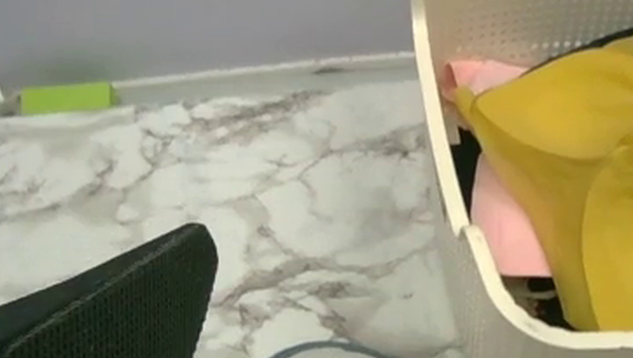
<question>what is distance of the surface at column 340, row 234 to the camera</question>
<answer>around 622 mm</answer>
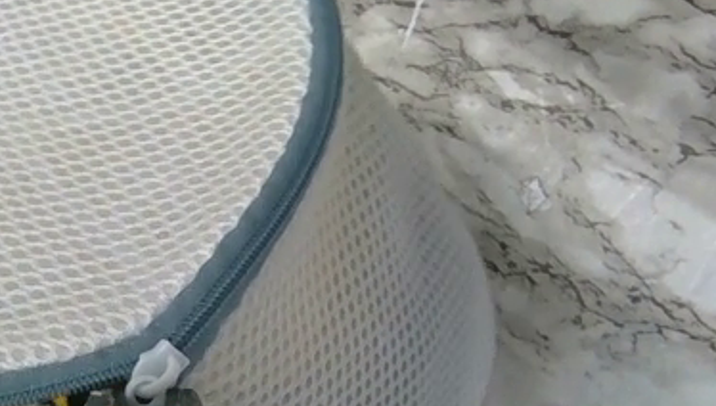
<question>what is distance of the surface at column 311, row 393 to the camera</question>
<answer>around 166 mm</answer>
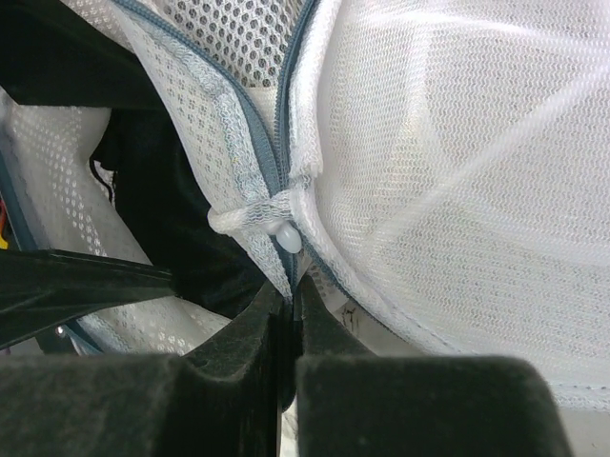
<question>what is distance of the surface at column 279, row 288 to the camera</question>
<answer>around 124 mm</answer>
